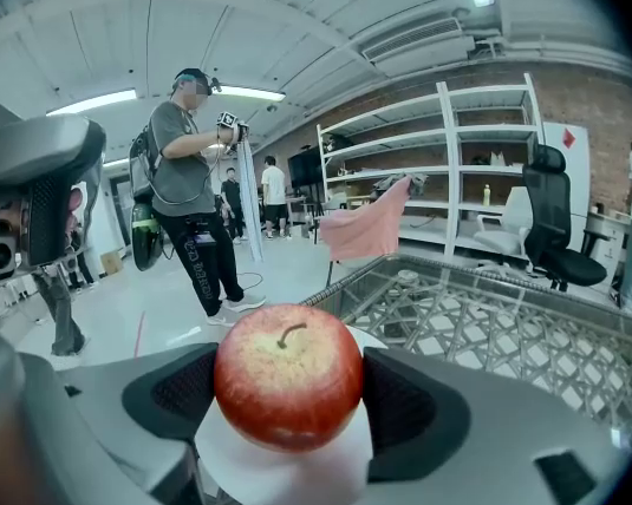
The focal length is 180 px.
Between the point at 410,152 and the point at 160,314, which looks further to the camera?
the point at 410,152

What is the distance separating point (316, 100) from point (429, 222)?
10.112 feet

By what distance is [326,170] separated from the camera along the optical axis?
286.2cm

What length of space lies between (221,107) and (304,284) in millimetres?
3478

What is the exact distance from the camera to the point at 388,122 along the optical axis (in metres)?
2.219

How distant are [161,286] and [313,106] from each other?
4.166 metres

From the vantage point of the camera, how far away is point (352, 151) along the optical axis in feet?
7.703

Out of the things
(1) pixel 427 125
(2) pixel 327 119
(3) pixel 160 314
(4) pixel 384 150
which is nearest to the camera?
(3) pixel 160 314

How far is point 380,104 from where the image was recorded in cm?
226.9

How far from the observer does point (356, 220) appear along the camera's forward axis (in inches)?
45.37

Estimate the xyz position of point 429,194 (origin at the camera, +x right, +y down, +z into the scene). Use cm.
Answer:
(157.2, -79.8, 222.0)

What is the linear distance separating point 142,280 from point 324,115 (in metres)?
4.244

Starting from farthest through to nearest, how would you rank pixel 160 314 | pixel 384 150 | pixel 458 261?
pixel 384 150 → pixel 458 261 → pixel 160 314

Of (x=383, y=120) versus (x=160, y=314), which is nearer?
(x=160, y=314)

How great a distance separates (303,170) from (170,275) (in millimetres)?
2908

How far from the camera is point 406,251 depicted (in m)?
1.990

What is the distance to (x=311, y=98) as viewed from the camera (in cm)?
282.5

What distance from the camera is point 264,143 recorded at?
14.951 ft

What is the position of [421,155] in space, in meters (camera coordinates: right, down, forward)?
(1.475, -1.333, 2.141)

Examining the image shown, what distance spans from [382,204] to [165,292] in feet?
7.121

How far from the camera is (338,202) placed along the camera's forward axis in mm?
2362

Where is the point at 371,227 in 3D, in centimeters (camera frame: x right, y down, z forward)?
(36.9, -16.8, 116.3)

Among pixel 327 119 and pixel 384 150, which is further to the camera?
pixel 327 119
